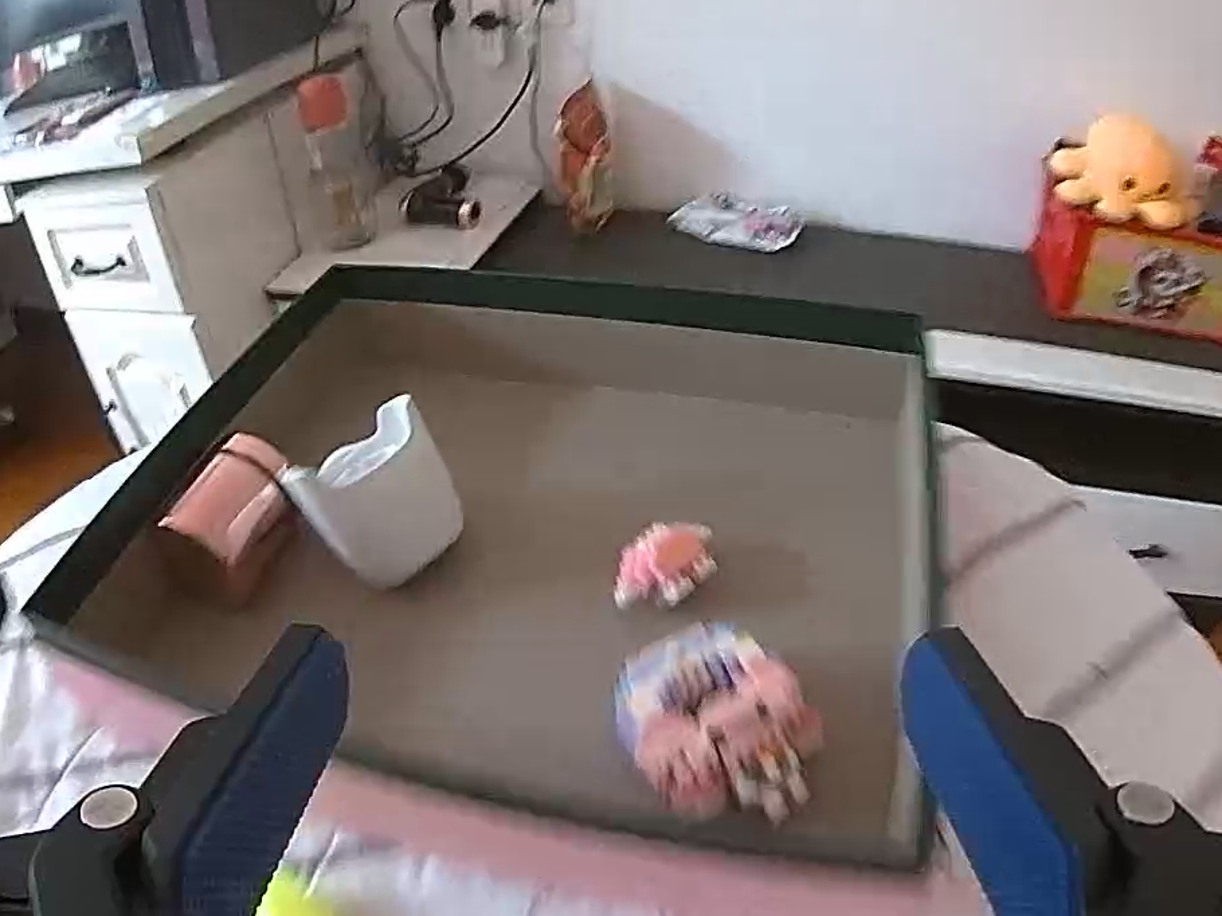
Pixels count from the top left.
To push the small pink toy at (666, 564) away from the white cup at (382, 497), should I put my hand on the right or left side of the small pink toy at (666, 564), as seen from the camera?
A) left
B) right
A

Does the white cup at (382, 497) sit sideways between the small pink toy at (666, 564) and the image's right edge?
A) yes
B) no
B

